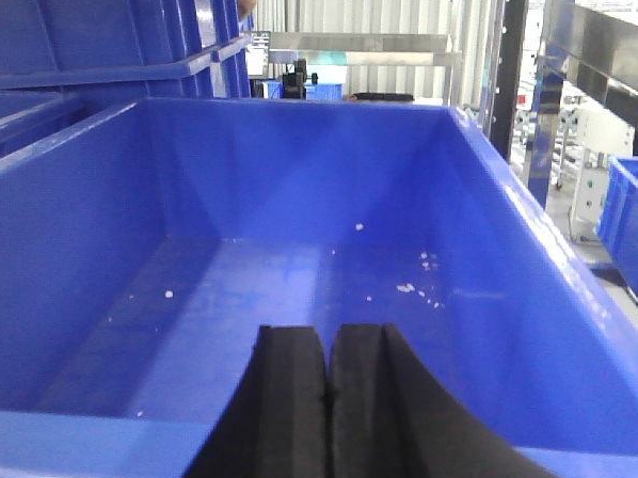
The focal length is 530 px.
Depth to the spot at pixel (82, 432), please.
The camera is 14.7 centimetres from the spot at pixel (82, 432).
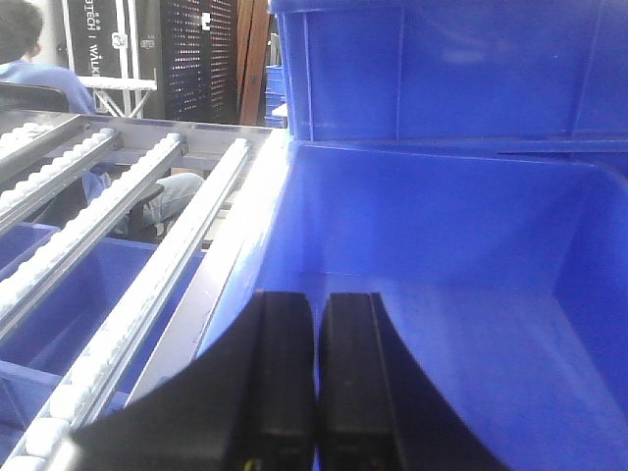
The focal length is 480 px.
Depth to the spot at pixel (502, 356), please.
The camera is 49.0 centimetres from the spot at pixel (502, 356).
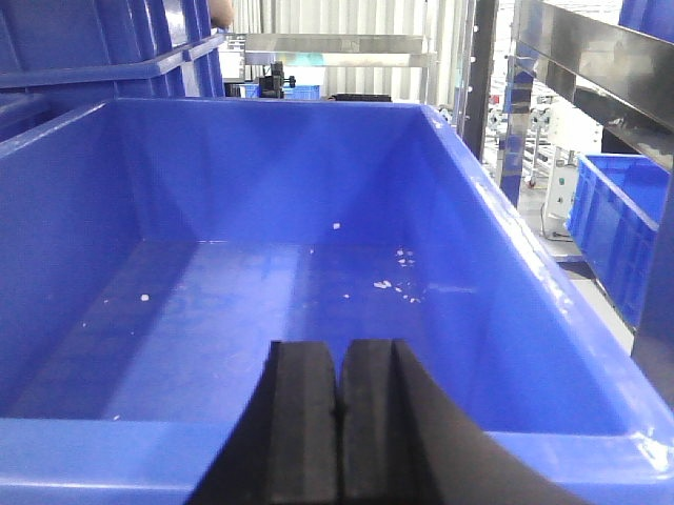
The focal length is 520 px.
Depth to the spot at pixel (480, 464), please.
The camera is 7.0 centimetres from the spot at pixel (480, 464).
